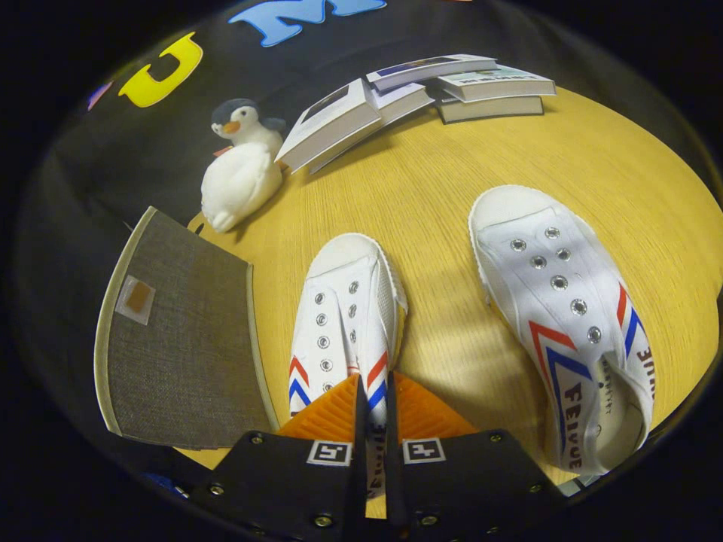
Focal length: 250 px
Input: How far is the desk at 430,187 from where the picture was taken?
A) 247 millimetres B) 153 millimetres
Output: A) 247 millimetres
Input: What's the distance from my viewpoint to the storage box at 180,339?
A) 47 millimetres B) 72 millimetres C) 109 millimetres D) 166 millimetres
Output: D) 166 millimetres
Input: Would you say point 233,171 is behind point 510,219, depth-wise, from the camera's view?
A) Yes B) No
Output: A) Yes
